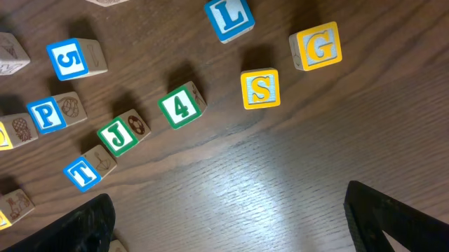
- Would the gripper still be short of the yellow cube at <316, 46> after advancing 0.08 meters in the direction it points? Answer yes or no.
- yes
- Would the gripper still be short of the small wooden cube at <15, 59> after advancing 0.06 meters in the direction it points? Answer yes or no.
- yes
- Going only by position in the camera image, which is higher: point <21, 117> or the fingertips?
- point <21, 117>
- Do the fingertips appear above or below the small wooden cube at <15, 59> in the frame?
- below
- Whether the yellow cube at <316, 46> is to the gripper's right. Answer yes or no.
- yes
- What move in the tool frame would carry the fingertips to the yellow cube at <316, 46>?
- 0.071 meters to the right; 0.054 meters up; 0.110 meters forward
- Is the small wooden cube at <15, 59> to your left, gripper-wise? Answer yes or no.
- yes
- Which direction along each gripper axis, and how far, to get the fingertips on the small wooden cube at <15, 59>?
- 0.193 meters to the left; 0.040 meters up; 0.142 meters forward
